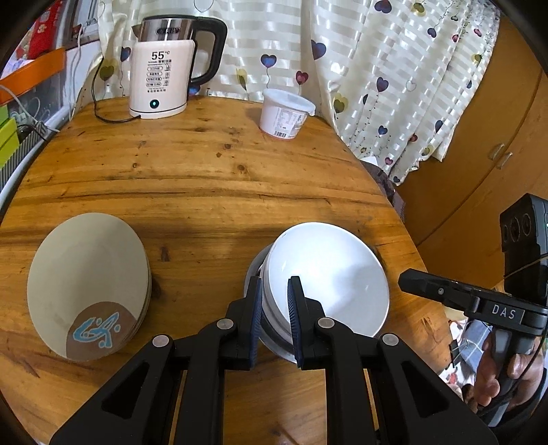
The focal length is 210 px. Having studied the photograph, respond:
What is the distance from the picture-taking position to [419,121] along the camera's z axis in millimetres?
657

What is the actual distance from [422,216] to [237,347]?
1.112m

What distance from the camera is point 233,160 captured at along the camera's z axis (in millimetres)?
335

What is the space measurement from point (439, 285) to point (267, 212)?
0.735ft

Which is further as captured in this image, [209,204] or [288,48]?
[288,48]

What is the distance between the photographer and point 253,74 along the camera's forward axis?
503 millimetres

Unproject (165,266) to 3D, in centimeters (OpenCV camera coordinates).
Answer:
(-11.2, 3.8, 19.8)

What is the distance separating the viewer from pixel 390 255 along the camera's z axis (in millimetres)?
315

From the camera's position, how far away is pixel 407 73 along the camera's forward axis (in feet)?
1.740

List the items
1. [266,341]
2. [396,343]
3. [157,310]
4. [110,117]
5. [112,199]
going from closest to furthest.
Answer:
[396,343] < [266,341] < [157,310] < [112,199] < [110,117]

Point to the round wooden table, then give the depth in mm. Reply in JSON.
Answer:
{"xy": [206, 178], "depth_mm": 291}

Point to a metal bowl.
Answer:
[252, 274]

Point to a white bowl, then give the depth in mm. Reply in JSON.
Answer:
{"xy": [329, 277], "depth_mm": 171}

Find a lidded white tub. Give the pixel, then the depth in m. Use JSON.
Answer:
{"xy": [284, 115], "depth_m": 0.379}

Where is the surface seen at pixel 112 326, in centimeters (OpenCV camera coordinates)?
(-12.8, 7.7, 11.9)

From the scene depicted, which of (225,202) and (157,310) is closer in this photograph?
(157,310)

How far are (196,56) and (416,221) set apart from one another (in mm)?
1140

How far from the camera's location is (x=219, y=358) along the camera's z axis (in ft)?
0.209

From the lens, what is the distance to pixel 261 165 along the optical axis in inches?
13.69

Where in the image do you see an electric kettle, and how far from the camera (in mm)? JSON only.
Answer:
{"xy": [164, 68], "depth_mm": 280}

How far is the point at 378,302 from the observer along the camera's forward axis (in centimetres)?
15.3

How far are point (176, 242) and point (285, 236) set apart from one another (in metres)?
0.128
